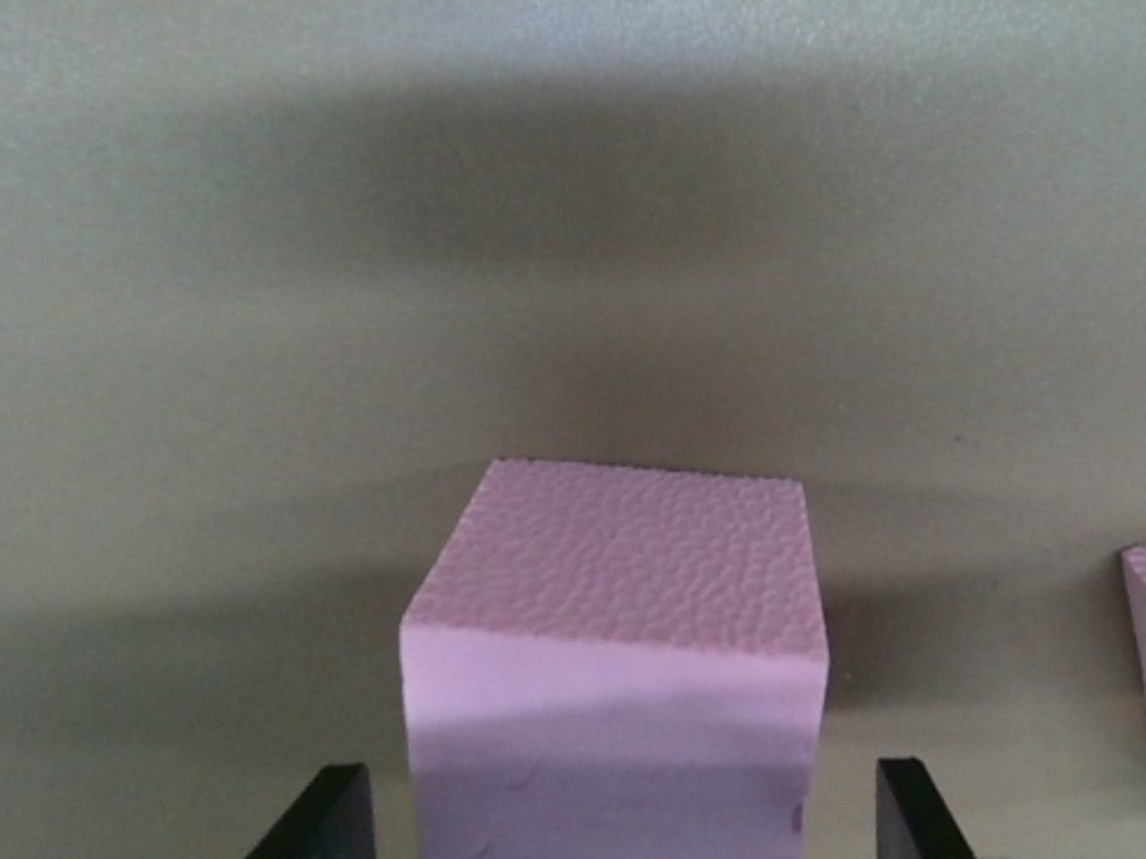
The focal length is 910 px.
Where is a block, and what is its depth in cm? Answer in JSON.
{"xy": [616, 637], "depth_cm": 12.7}
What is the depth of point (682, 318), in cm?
16.4
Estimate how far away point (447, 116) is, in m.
0.152
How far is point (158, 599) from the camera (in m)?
0.192
